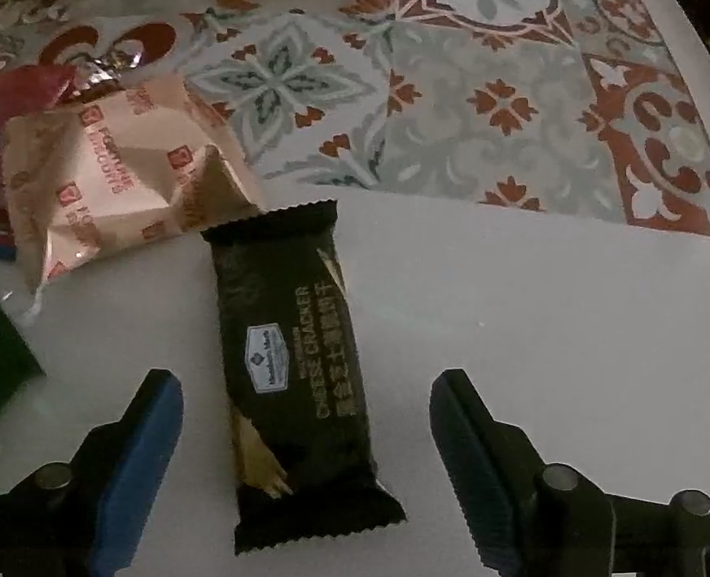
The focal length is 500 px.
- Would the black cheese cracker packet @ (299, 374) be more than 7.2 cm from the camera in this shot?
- yes
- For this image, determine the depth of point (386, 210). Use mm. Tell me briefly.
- Looking through the camera, point (386, 210) is about 159 mm away.
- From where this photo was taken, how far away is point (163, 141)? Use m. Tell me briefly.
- The distance between the lens and point (163, 141) is 0.133 m.
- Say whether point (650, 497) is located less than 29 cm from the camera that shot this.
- yes
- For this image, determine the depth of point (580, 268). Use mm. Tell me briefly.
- The z-distance from the camera to point (580, 268) is 152 mm.
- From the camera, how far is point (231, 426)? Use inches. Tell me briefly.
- Point (231, 426) lies at roughly 4.8 in from the camera.
